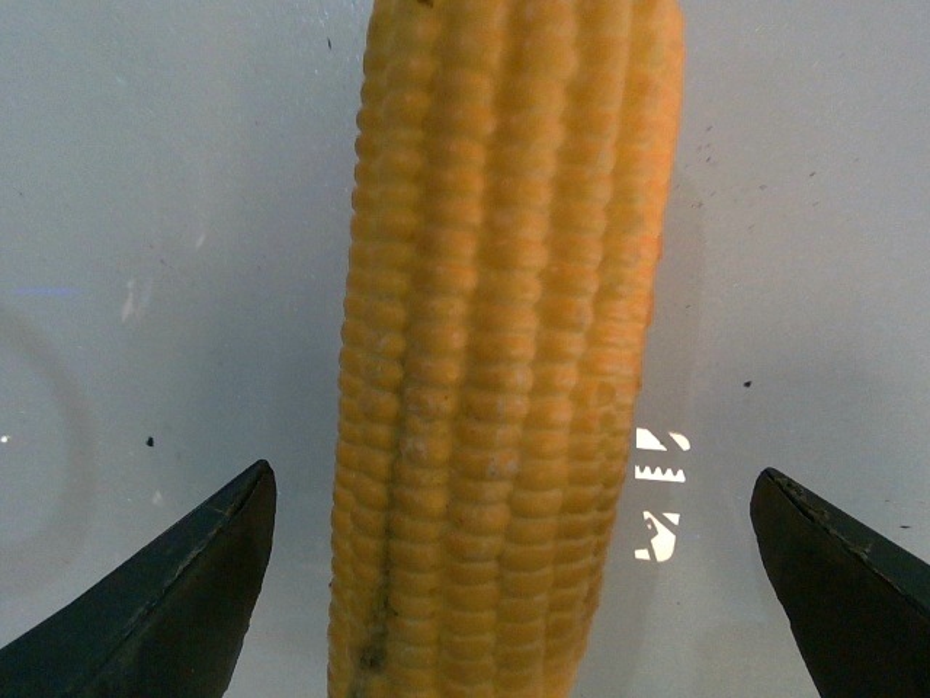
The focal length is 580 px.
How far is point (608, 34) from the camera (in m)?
0.069
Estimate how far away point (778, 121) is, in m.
0.116
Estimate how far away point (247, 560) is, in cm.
8.8
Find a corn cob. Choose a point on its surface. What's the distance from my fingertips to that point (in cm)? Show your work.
Where the fingertips would meet: pixel (510, 485), depth ~ 10.0 cm
Corn cob: pixel (496, 291), depth ~ 7.3 cm
Forward = object depth - fingertip depth = 7.3 - 10.0 = -2.7 cm
Right of the fingertips ~ -0.4 cm
Down from the fingertips ~ -3.1 cm
Straight-line distance = sqrt(forward**2 + right**2 + down**2) = sqrt((-2.7)**2 + (-0.4)**2 + (-3.1)**2) = 4.1 cm
